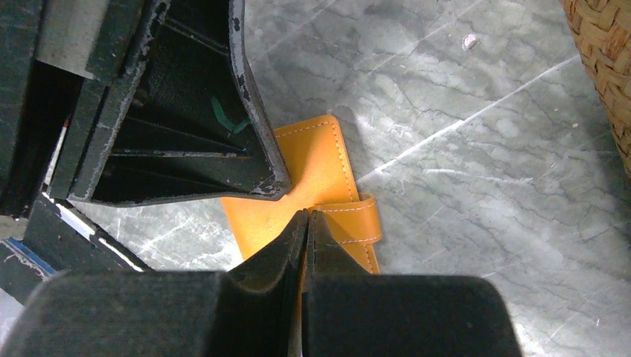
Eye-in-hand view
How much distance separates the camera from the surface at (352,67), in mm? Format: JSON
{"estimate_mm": 151}
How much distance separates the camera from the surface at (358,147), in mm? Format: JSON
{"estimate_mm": 161}
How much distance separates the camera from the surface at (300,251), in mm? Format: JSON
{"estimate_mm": 95}
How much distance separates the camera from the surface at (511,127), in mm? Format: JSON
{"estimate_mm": 141}
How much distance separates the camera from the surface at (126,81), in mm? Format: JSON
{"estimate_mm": 72}
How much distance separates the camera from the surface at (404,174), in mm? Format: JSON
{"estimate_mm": 159}
